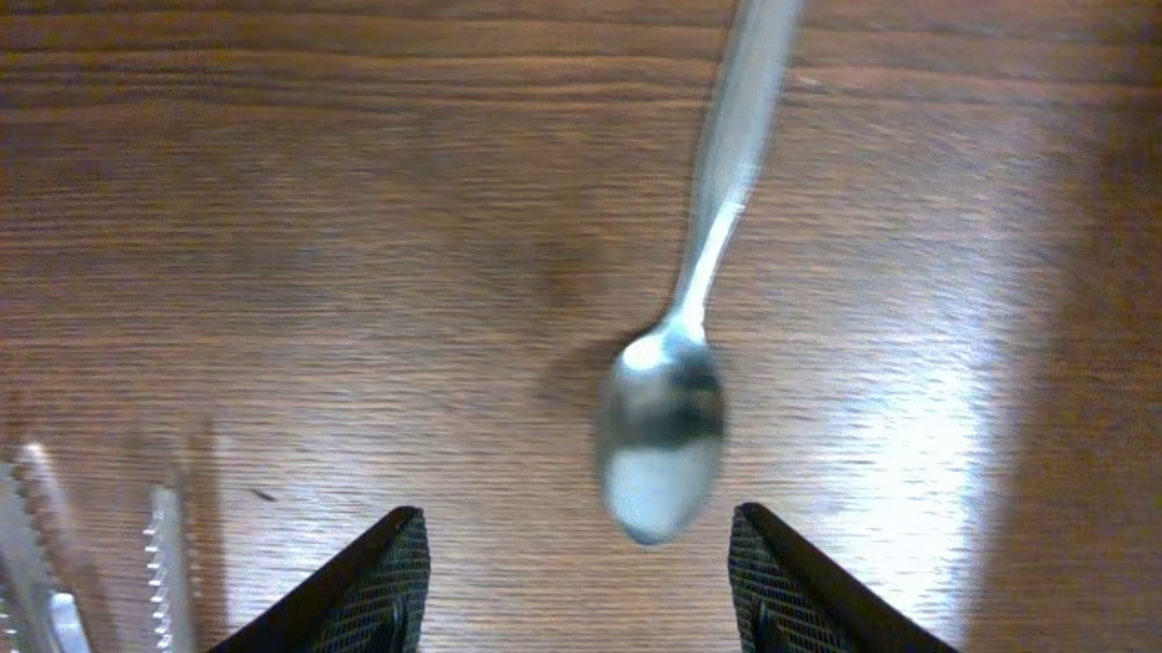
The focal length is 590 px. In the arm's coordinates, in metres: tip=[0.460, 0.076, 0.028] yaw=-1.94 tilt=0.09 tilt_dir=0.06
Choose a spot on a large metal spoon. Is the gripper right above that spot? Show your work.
Large metal spoon: at (663, 405)
Where the gripper would land: (585, 423)
Gap right in the picture ≈ 0.015 m
Gap up in the picture ≈ 0.007 m
Picture right, in the arm's axes = (cos(yaw), sin(yaw)) = (cos(-1.94), sin(-1.94)) = (-0.361, -0.933)
Picture up, in the arm's axes = (-sin(yaw), cos(yaw)) = (0.933, -0.361)
Move = gap right · picture right + gap up · picture up = 0.015 · (-0.361, -0.933) + 0.007 · (0.933, -0.361) = (0.001, -0.017) m
Goal = tip + move = (0.460, 0.076) + (0.001, -0.017) = (0.461, 0.059) m
Length of the move = √(0.001² + (-0.017)²) = 0.017 m
Lined up (within 0.02 m)? 0.017 < 0.02, so yes
